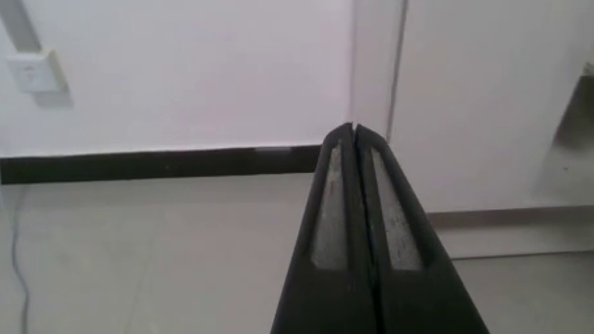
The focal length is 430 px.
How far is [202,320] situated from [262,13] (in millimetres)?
485

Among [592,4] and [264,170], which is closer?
[592,4]

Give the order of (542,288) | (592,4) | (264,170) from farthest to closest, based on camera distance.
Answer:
(264,170) → (542,288) → (592,4)

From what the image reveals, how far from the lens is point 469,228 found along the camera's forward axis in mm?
735

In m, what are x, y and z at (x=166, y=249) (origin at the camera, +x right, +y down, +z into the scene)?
(-0.225, 0.142, 0.748)

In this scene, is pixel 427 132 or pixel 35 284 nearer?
pixel 427 132

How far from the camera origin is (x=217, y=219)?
2.590 feet

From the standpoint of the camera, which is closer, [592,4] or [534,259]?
[592,4]

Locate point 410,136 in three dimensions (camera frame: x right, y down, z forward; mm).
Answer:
(142, -38, 530)

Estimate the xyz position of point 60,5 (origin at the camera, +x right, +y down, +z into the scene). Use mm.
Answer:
(-358, -244, 650)

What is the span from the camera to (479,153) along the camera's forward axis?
55.9 cm

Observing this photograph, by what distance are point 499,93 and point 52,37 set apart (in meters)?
0.665

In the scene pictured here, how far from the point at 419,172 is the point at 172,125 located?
0.461 metres

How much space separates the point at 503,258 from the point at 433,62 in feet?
1.436

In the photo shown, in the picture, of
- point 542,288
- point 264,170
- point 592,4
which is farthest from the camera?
point 264,170

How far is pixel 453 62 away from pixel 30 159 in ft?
2.504

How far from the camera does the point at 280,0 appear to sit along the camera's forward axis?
661mm

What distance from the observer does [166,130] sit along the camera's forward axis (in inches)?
31.39

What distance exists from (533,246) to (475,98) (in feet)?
1.263

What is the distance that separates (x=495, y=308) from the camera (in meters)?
0.662

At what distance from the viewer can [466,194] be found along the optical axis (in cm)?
60.9

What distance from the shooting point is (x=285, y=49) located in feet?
2.332

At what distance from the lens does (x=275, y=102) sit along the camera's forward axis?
77.5cm
